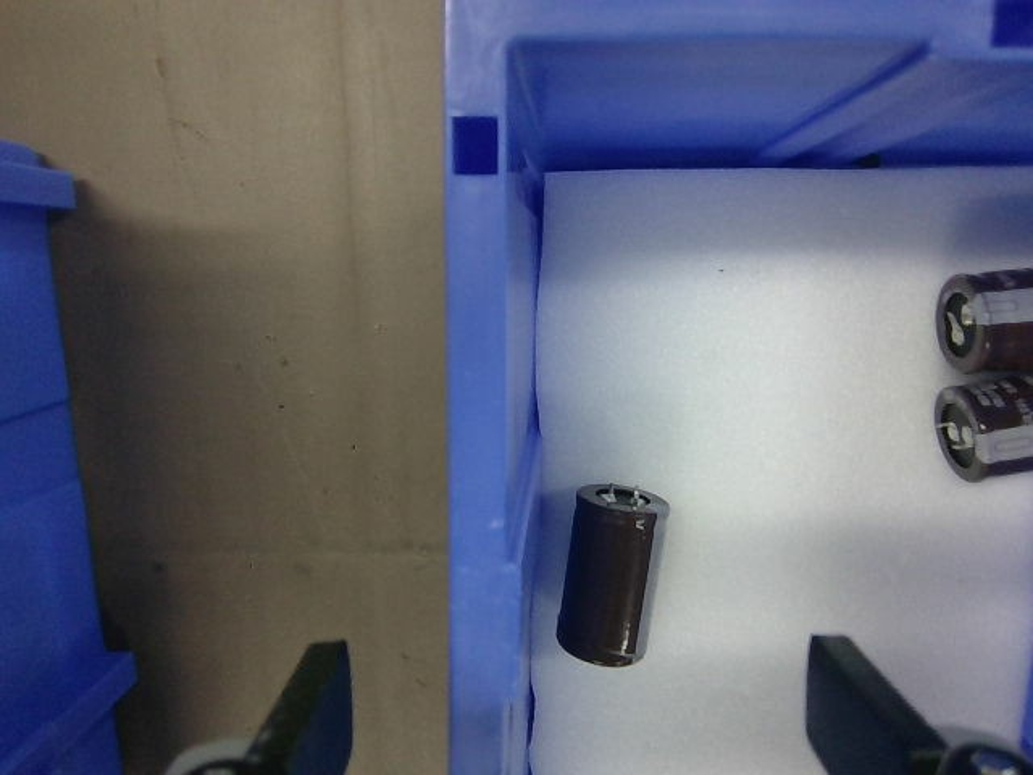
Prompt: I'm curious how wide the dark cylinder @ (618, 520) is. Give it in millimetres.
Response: My estimate is 27 millimetres.

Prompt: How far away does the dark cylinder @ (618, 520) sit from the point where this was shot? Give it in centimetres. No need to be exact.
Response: Roughly 22 centimetres.

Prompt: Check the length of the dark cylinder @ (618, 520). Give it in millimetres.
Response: I'd put the dark cylinder @ (618, 520) at 55 millimetres.

